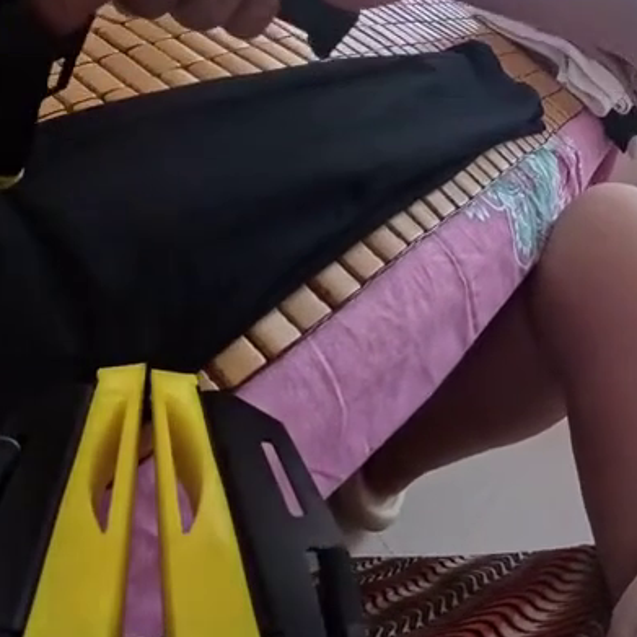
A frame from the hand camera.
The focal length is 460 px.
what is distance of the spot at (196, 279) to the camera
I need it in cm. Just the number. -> 27.8
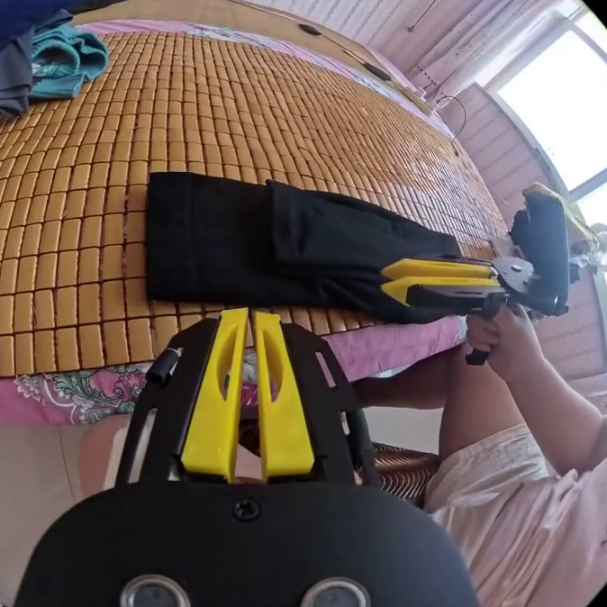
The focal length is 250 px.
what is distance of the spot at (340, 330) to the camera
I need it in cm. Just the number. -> 43.0
